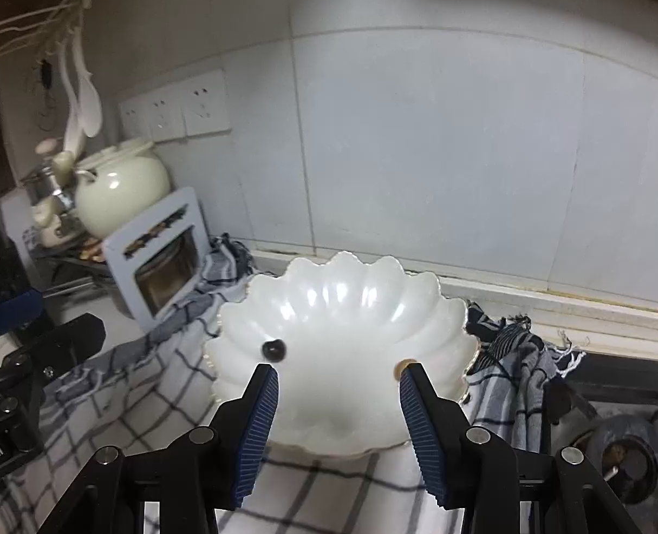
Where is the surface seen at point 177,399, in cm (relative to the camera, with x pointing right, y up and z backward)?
(-18.1, -15.5, -34.6)

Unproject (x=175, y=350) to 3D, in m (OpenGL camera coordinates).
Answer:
(-0.207, -0.110, -0.403)

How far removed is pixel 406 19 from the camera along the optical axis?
0.903 feet

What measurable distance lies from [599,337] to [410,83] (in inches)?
16.49

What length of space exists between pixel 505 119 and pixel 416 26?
0.139m

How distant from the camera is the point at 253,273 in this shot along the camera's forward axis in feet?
1.645

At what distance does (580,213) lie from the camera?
0.312 meters

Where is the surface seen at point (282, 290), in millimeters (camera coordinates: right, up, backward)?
(-60, -30, -427)

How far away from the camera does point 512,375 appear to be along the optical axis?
31.9 cm

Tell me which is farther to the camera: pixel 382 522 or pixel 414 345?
pixel 414 345

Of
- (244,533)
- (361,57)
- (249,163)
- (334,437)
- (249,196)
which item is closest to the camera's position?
(244,533)

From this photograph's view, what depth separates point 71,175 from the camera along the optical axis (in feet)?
1.316

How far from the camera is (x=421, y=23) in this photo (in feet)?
0.893

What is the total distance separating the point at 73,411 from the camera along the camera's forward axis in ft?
1.025

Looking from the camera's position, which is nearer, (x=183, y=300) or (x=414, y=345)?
(x=414, y=345)

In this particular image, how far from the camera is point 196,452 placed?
0.067 meters

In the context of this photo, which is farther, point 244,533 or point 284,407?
point 284,407

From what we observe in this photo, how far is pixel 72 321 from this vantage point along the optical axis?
108 mm

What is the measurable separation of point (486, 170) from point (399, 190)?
0.109m

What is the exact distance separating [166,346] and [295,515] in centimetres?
28.5

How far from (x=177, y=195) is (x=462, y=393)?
443mm

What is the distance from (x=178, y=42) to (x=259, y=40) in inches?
5.63

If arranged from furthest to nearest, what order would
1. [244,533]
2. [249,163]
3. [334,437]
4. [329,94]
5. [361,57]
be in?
[249,163] > [329,94] > [361,57] > [334,437] > [244,533]
